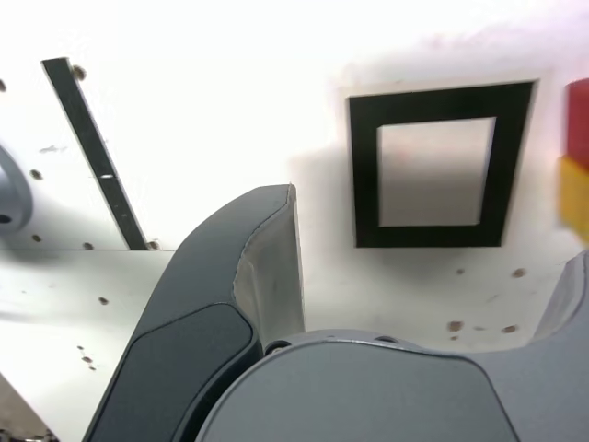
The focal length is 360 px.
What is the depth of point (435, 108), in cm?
19.9
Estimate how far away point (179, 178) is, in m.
0.255
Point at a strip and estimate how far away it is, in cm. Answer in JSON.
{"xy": [58, 69], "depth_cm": 22.7}
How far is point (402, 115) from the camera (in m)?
0.205
